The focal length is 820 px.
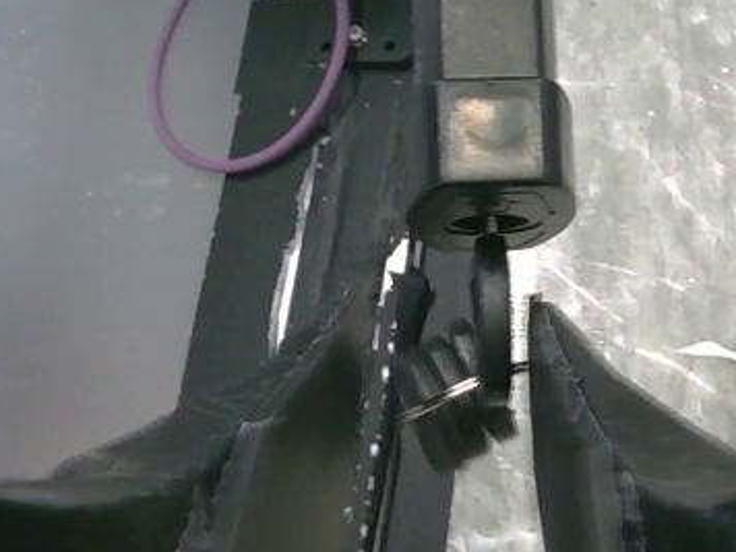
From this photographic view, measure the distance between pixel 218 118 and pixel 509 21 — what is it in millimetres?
397

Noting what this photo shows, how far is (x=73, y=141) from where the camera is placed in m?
0.534

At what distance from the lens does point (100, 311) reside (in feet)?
1.614

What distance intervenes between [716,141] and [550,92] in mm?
314

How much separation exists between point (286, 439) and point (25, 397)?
17.60 inches

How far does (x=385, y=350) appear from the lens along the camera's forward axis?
0.426 metres

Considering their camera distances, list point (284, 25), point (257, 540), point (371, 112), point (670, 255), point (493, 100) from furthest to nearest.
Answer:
point (284, 25)
point (371, 112)
point (670, 255)
point (493, 100)
point (257, 540)

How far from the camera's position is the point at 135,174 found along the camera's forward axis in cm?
50.9

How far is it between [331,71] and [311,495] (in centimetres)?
39.4

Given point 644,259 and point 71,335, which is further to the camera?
point 71,335

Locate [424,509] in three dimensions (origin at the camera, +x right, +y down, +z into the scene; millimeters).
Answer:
(28, 113, 402)

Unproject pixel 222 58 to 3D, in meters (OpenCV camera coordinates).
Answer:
(-0.089, -0.135, 0.511)

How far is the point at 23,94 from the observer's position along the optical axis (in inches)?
22.08

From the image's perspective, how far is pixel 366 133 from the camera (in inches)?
18.19

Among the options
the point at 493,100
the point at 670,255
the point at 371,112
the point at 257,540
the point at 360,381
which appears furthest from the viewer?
the point at 371,112

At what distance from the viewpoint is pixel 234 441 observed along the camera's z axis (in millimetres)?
87

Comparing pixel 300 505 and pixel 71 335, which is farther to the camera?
pixel 71 335

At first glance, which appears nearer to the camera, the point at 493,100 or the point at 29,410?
the point at 493,100

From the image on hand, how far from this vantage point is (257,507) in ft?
0.262

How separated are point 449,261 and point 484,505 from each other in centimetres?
12.6

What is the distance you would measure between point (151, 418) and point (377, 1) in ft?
0.879

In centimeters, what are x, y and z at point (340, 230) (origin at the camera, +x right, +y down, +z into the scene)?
(-1.4, -2.5, 45.2)

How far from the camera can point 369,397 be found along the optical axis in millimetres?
423
